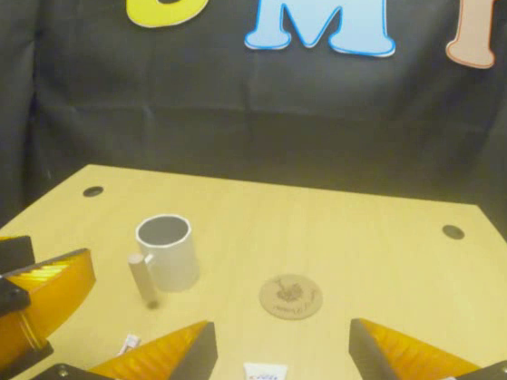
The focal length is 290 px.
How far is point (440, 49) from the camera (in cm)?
55.1
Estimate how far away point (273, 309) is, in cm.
37.3
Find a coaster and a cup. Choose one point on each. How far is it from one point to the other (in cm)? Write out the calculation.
Coaster: at (291, 296), depth ≈ 39.9 cm
Cup: at (169, 251), depth ≈ 34.5 cm
Gap in the image plane ≈ 17.7 cm
Depth gap = 39.9 - 34.5 = 5.4 cm
Total distance = sqrt(gap in the image plane^2 + depth gap^2) = sqrt(17.7^2 + 5.4^2) = 18.5 cm
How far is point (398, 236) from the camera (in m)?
0.567
